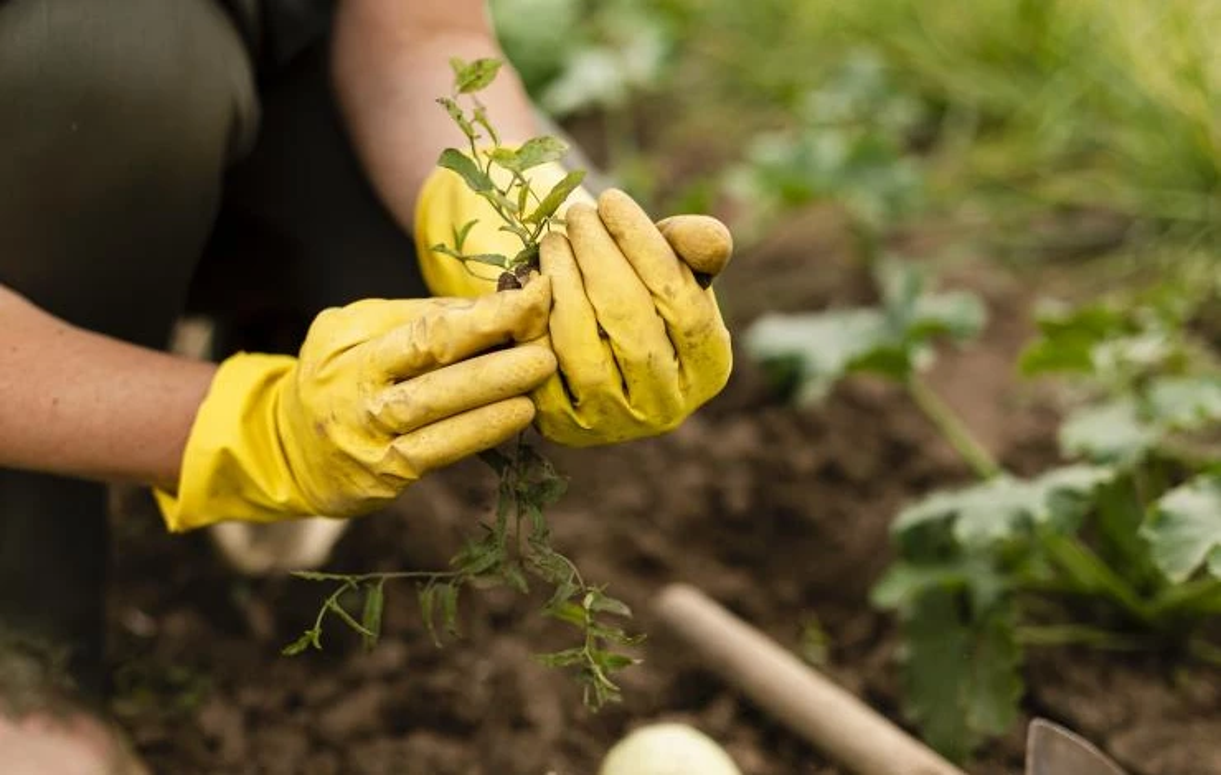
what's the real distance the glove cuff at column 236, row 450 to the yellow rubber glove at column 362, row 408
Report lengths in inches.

About 3.7 inches.

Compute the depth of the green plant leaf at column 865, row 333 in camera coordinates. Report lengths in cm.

About 151.4 centimeters.

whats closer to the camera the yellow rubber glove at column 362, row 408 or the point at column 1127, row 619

The yellow rubber glove at column 362, row 408.

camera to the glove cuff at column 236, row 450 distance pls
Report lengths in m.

About 1.098 meters.

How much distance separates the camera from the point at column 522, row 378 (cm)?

About 102.2 centimeters.

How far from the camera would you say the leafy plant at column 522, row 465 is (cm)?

About 108.2 centimeters.

